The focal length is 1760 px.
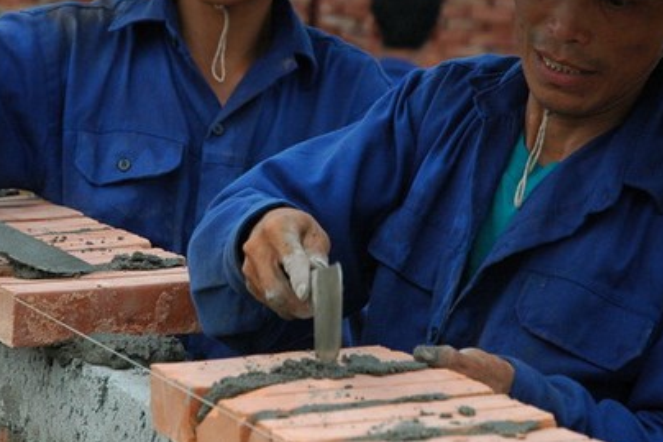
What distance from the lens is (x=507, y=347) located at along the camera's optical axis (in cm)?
271

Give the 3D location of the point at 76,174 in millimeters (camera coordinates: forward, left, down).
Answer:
(3654, 532, -96)

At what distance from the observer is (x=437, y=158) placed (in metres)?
2.86

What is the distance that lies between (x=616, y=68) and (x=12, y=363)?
3.88 ft

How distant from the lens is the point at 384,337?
2.91 m

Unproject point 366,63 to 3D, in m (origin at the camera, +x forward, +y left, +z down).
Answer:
(3.75, -0.08, -0.33)

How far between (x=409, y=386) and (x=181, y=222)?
1.29m

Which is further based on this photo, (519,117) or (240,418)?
(519,117)

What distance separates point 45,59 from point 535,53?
1.31m

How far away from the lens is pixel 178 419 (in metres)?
2.45

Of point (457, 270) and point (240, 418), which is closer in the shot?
point (240, 418)

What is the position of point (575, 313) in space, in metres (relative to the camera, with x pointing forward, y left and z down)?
(2.65, -0.36, 0.14)

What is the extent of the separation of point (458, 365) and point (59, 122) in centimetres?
144

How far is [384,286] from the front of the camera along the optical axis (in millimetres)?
2913

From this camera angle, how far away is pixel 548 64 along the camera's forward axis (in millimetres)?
2692

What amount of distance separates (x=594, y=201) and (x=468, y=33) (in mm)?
6871

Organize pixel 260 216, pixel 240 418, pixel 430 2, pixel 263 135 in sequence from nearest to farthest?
1. pixel 240 418
2. pixel 260 216
3. pixel 263 135
4. pixel 430 2

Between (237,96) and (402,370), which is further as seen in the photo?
(237,96)

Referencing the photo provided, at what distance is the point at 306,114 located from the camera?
3675mm

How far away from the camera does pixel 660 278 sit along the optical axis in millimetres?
2627

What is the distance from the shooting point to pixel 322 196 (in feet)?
9.36

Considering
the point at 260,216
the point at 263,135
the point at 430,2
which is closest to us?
the point at 260,216

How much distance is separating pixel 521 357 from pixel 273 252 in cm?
41
